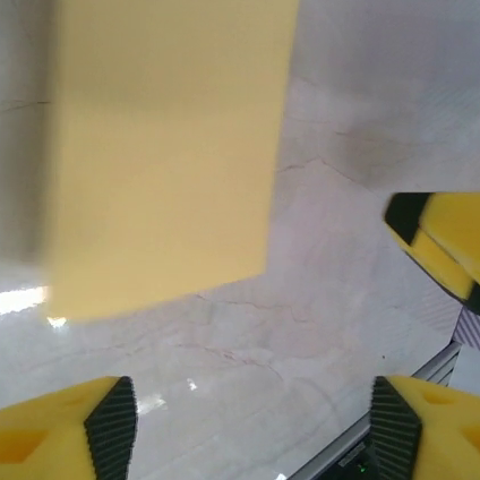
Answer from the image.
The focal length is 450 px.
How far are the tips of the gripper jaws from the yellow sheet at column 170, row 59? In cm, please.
11.0 cm from the fingertips.
